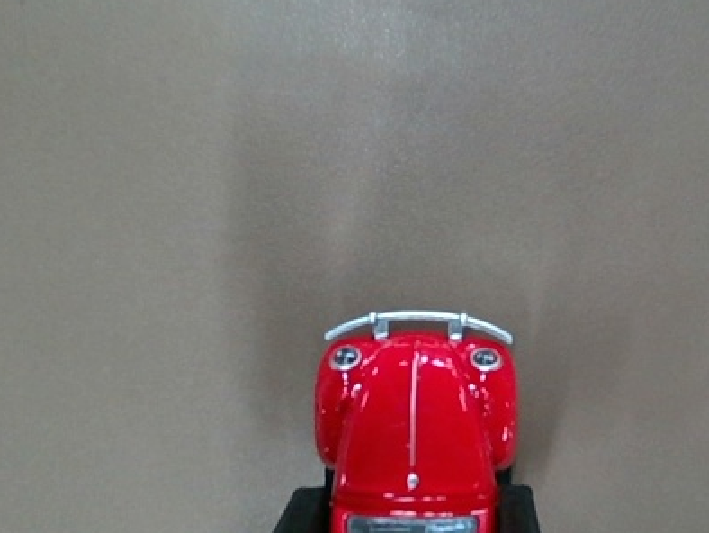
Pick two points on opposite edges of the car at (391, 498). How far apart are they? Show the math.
Actual size ~ 3.2 cm
Edges: (332, 498), (497, 498)
Apparent size = 497 - 332 = 165 px
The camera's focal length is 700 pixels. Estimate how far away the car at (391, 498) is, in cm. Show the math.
Depth = focal length * actual size / apparent size = 700 * 3.2 / 165 = 13.6 cm
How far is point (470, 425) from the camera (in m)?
0.138
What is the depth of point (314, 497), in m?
0.155
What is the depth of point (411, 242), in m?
0.165
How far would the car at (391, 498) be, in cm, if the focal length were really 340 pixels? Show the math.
Depth = focal length * actual size / apparent size = 340 * 3.2 / 165 = 6.6 cm
